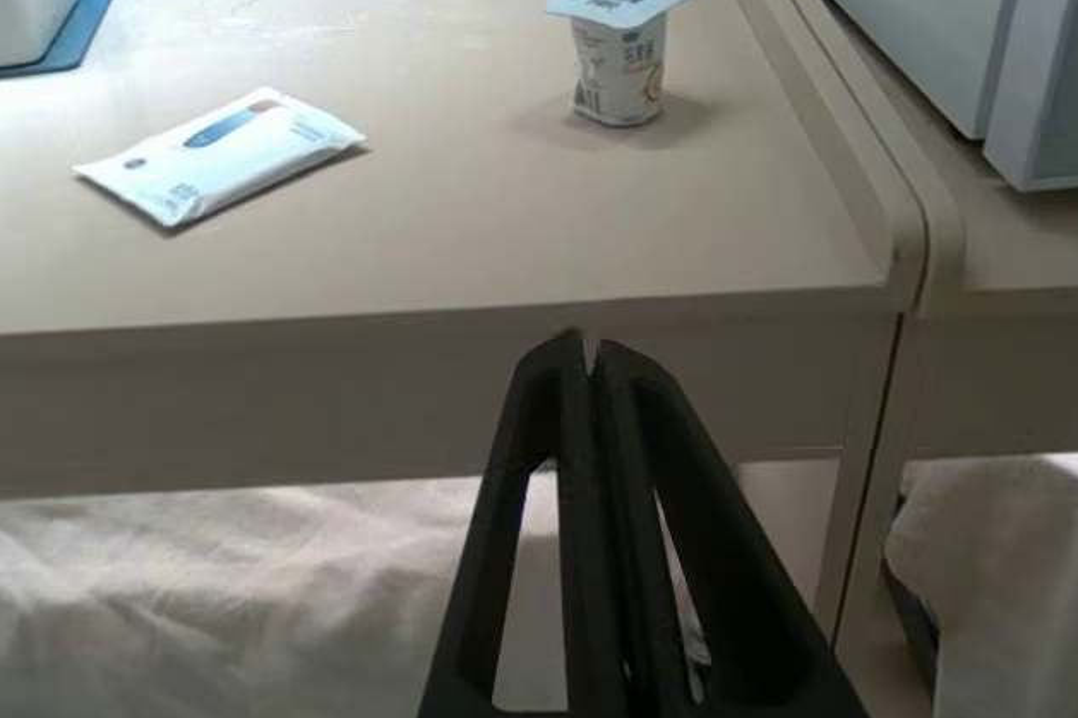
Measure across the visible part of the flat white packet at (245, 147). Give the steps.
Actual span ~ 12.3 cm
Endpoints: (120, 201), (328, 112)
Apparent span = sqrt((328 - 120)**2 + (201 - 112)**2) = 226 px
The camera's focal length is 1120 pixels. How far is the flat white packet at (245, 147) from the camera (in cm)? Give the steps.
Depth = focal length * actual span / apparent span = 1120 * 12.3 / 226 = 61.0 cm
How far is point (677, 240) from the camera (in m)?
0.498
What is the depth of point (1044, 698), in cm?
77.6
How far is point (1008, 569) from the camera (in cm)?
79.4
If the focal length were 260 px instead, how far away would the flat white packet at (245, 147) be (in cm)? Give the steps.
Depth = focal length * actual span / apparent span = 260 * 12.3 / 226 = 14.2 cm
